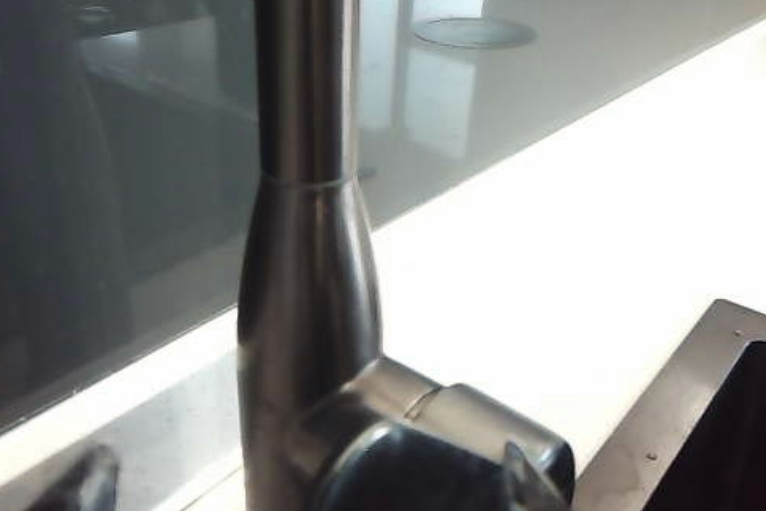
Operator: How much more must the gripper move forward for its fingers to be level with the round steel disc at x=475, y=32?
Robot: 11.7 inches
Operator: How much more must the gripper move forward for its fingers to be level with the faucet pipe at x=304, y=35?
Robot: 3.5 inches
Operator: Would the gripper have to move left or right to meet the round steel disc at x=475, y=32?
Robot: right
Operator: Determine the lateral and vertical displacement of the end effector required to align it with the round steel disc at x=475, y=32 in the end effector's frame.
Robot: 2.2 inches right, then 1.3 inches down
